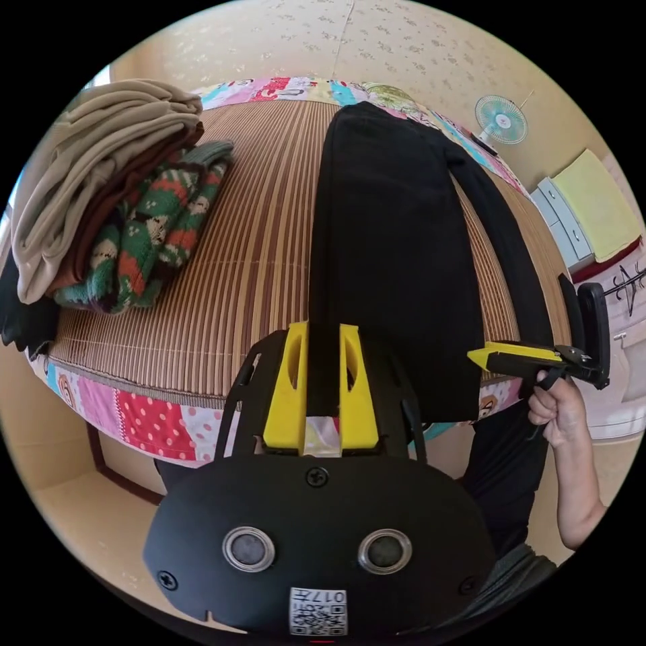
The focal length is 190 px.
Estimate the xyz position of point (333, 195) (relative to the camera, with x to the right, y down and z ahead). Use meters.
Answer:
(0.011, -0.189, 0.230)

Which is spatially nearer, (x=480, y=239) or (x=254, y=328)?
(x=254, y=328)

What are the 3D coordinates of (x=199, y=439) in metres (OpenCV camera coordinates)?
(-0.134, 0.117, 0.154)

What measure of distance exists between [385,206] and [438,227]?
0.296 feet

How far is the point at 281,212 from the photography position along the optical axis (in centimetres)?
21.1

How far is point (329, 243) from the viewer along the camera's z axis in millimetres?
210

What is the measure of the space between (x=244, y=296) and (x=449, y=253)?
0.908 feet

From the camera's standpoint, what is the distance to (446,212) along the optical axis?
0.25 meters

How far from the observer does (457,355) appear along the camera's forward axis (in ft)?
0.65

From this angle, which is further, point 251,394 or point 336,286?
point 336,286

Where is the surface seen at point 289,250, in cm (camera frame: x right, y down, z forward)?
(-4.1, -8.8, 20.0)

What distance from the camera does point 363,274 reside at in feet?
0.67

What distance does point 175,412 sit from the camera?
0.15 meters

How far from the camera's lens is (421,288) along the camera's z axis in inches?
8.24

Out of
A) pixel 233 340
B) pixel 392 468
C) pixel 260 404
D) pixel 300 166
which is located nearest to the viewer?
pixel 392 468

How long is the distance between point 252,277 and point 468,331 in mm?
271

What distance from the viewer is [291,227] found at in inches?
8.19

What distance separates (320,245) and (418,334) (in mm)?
151

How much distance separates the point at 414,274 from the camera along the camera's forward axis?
0.21 m

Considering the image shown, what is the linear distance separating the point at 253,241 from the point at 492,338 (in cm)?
35.6

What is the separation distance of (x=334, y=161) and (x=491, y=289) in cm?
34.7

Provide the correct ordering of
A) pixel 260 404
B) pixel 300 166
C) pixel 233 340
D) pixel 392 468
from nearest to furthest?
pixel 392 468 → pixel 260 404 → pixel 233 340 → pixel 300 166
